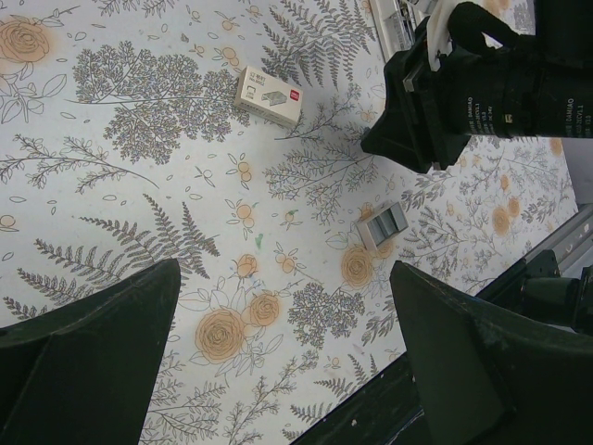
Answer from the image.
> Can the hand, opened 5.5cm, get around the small white box near x=264, y=96?
yep
> What is the longest dimension of the small white box near x=264, y=96? I need it in cm. Round it. Number only.
6
